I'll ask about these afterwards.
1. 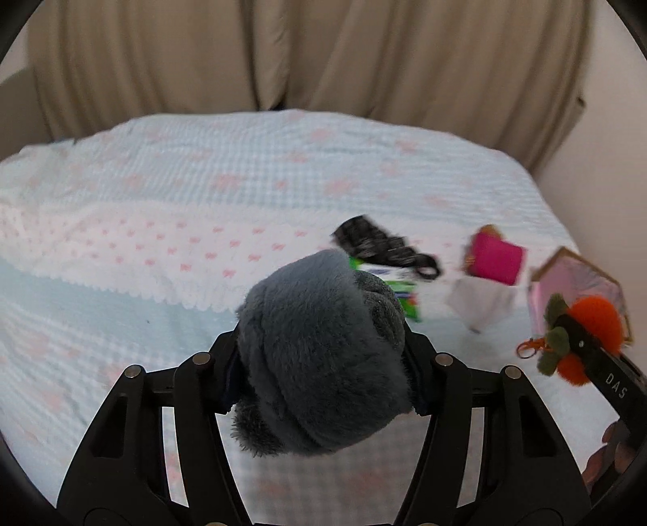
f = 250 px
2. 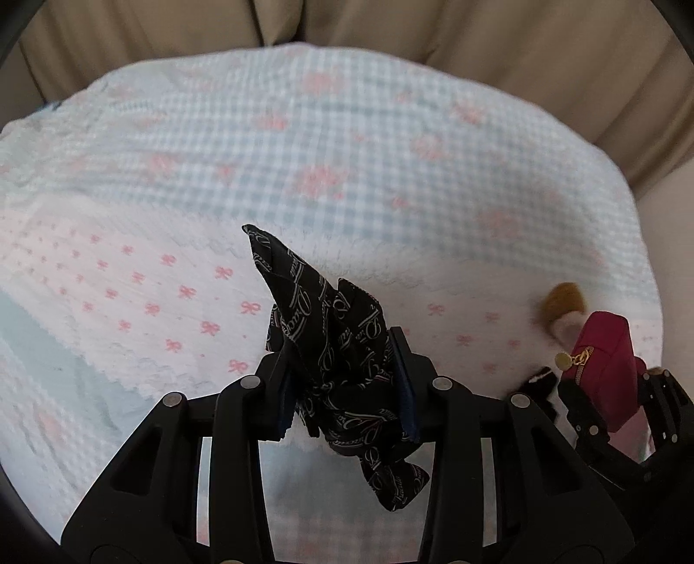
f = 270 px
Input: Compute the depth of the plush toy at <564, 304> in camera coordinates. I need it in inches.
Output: approx. 7.8 in
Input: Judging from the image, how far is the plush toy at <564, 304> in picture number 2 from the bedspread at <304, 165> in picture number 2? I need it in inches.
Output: approx. 12.0 in
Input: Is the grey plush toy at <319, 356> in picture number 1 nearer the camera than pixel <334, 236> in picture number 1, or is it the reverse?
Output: the grey plush toy at <319, 356> in picture number 1
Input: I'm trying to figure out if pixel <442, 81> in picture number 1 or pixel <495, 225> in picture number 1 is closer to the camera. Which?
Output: pixel <495, 225> in picture number 1
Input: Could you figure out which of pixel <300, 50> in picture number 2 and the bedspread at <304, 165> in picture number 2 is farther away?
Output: pixel <300, 50> in picture number 2
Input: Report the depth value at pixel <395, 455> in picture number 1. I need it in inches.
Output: approx. 7.1 in
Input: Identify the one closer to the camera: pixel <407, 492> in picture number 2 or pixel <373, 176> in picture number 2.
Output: pixel <407, 492> in picture number 2
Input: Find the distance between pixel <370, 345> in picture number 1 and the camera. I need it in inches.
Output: approx. 2.8 in
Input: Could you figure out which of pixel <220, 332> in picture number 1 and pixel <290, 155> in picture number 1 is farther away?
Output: pixel <290, 155> in picture number 1
